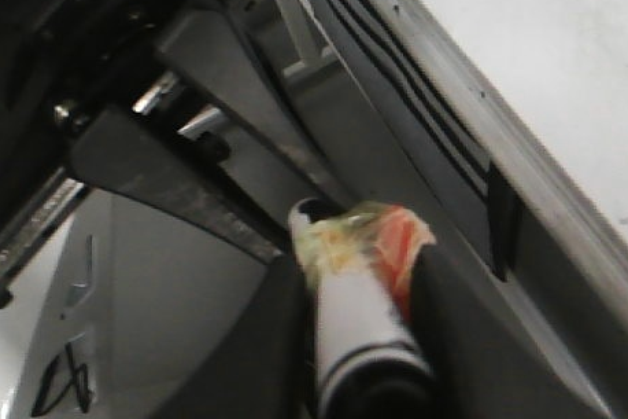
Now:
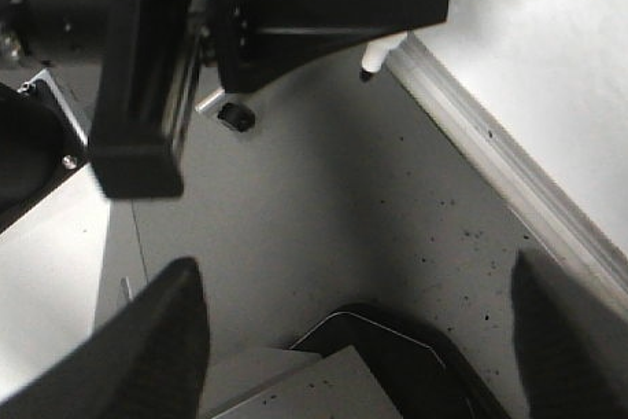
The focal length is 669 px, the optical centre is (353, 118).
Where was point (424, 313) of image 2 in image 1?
hidden
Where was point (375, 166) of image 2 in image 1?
hidden
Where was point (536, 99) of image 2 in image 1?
[530, 60]
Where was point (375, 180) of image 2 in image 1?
hidden
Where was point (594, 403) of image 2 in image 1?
on the gripper
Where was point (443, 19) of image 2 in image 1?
moved
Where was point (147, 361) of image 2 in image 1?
on the gripper
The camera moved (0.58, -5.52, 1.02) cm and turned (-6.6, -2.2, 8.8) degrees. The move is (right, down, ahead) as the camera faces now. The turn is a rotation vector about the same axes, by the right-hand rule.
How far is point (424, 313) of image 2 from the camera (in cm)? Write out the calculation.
In image 1: hidden, so can't triangulate
Depth by eye ≈ 107.1 cm
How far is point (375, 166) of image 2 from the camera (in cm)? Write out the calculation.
In image 1: hidden, so can't triangulate
Depth by eye ≈ 115.8 cm
